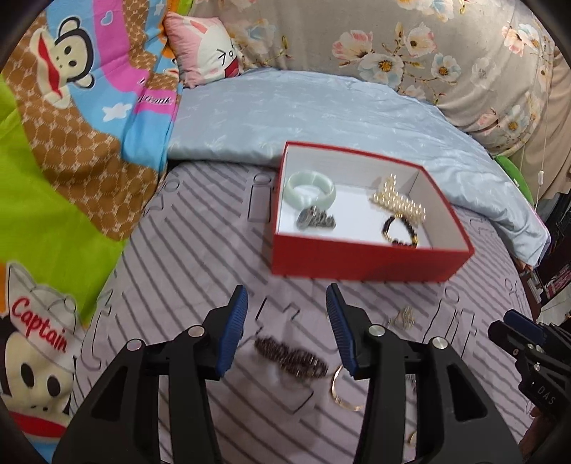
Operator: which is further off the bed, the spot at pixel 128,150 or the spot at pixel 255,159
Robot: The spot at pixel 128,150 is higher.
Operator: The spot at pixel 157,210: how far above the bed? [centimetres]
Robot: It's 0.0 cm up.
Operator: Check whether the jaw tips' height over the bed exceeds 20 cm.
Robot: Nope
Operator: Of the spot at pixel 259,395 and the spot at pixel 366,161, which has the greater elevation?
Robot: It's the spot at pixel 366,161.
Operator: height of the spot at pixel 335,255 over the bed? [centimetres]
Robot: It's 4.4 cm up.
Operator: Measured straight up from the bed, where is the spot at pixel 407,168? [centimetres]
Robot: It's 5.1 cm up.
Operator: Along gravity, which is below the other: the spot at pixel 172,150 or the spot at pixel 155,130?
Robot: The spot at pixel 172,150 is lower.
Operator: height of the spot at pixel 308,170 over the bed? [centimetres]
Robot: It's 1.6 cm up.
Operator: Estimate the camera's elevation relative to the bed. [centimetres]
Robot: The camera is at 19.5 cm.
